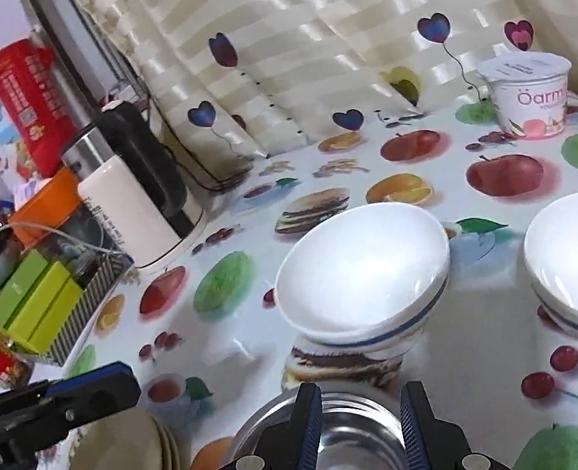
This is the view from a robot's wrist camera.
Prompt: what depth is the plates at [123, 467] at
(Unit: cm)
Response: 25.7

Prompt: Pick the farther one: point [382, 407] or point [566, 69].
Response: point [566, 69]

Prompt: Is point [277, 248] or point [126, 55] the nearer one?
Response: point [277, 248]

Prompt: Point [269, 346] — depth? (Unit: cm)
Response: 30.4

